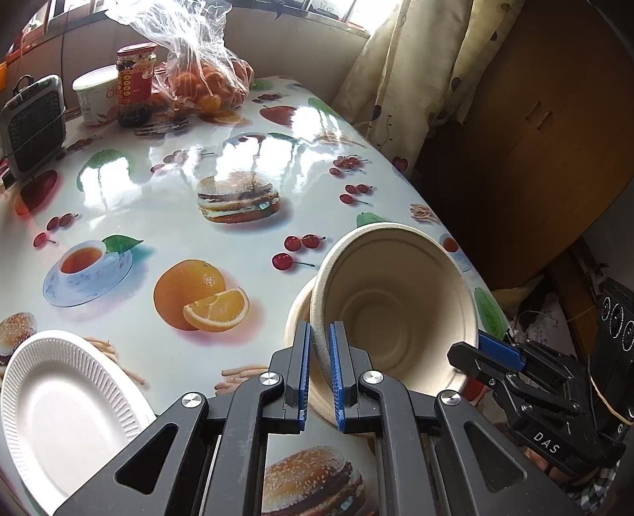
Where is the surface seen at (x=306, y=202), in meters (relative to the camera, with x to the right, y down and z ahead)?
(-0.013, -0.066, 0.299)

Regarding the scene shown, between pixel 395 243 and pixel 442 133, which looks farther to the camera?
pixel 442 133

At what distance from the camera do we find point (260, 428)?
0.059 m

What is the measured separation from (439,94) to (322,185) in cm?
43.8

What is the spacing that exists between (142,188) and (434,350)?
33.0cm

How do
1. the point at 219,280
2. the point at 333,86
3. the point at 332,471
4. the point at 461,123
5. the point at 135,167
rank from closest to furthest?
the point at 332,471
the point at 219,280
the point at 135,167
the point at 333,86
the point at 461,123

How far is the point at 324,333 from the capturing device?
121 mm

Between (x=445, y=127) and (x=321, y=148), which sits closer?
(x=321, y=148)

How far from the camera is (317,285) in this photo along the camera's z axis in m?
0.130

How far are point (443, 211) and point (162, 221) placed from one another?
1.003 meters

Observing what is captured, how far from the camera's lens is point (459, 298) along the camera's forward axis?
16.7 centimetres

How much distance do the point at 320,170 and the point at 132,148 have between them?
276 mm

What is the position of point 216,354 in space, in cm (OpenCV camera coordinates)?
(-7.7, 7.3, 17.2)

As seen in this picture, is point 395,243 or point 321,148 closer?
point 395,243

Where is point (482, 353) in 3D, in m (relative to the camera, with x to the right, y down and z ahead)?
(0.109, 0.062, 0.131)

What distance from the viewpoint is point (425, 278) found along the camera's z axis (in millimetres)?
180

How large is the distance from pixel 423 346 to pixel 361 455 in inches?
4.13

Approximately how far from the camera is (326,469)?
0.144 m

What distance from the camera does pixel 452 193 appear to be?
895mm

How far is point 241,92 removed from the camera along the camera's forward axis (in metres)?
0.369

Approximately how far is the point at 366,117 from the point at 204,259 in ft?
2.348

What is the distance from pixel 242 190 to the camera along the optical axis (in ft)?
0.901

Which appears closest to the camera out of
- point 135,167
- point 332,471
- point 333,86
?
point 332,471
